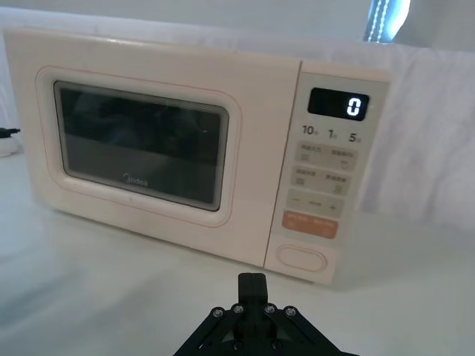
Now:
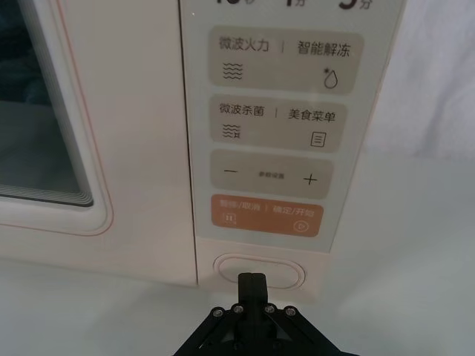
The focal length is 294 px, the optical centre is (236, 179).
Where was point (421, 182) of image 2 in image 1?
[412, 236]
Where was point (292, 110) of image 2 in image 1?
[327, 175]
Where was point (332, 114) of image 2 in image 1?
[345, 179]
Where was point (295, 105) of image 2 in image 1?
[328, 173]
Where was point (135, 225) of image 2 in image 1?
[239, 223]
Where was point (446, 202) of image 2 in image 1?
[428, 251]
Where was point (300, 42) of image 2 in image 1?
[333, 150]
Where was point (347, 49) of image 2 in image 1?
[351, 154]
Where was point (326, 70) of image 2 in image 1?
[342, 161]
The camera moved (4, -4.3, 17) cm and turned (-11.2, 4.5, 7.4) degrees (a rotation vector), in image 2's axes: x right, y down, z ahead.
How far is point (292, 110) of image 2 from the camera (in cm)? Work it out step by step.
In image 1: (327, 175)
Lens distortion: small
Corrected for the turn = (327, 175) rotated by (11.2, -4.5, -7.4) degrees = (299, 107)
Disparity in x = 299 - 292 = 7 px, too small to triangulate
Depth by eye ≈ 12.4 cm
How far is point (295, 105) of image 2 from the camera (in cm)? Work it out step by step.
In image 1: (328, 173)
Lens distortion: small
Corrected for the turn = (328, 173) rotated by (11.2, -4.5, -7.4) degrees = (300, 105)
Disparity in x = 300 - 295 = 5 px, too small to triangulate
Depth by eye ≈ 12.3 cm
